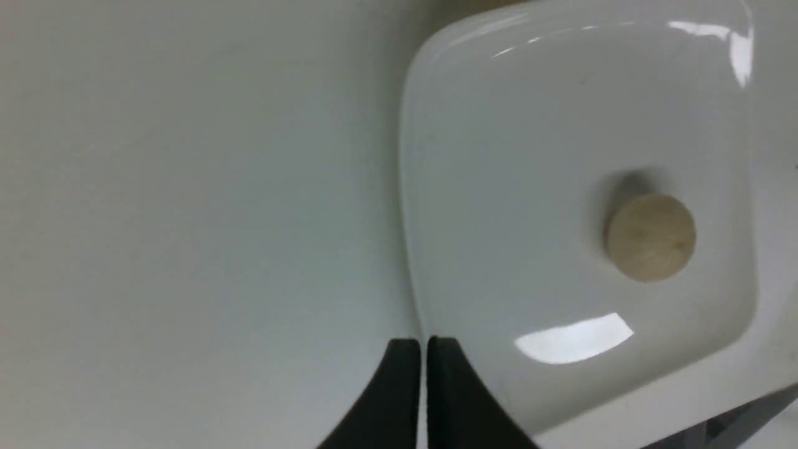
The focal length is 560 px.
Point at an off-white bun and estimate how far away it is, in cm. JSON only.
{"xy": [652, 225], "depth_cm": 31.6}
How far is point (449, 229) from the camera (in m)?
0.307
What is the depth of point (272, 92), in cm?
26.6
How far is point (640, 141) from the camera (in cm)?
33.7
